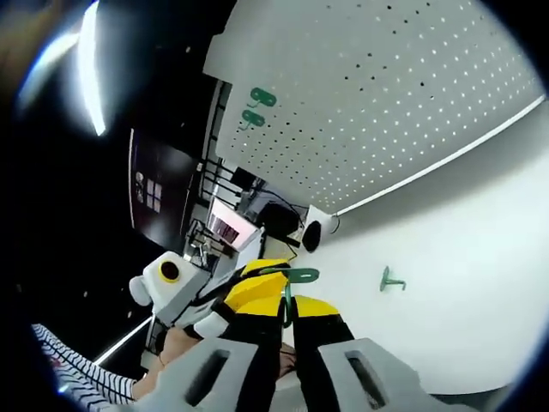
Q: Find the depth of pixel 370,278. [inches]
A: 11.9 inches or so.
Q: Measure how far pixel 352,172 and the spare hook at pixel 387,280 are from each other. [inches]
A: It comes to 8.6 inches.
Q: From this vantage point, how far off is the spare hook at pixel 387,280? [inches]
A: 10.1 inches or so.
